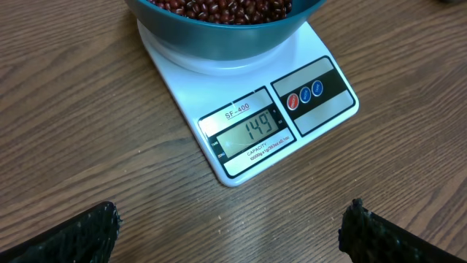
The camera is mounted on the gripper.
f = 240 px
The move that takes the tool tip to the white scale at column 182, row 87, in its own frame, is 0.043 metres to the left, 0.018 metres up and 0.126 metres forward.
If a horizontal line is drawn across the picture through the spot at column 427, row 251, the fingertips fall above it.
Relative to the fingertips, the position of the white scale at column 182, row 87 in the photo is higher.
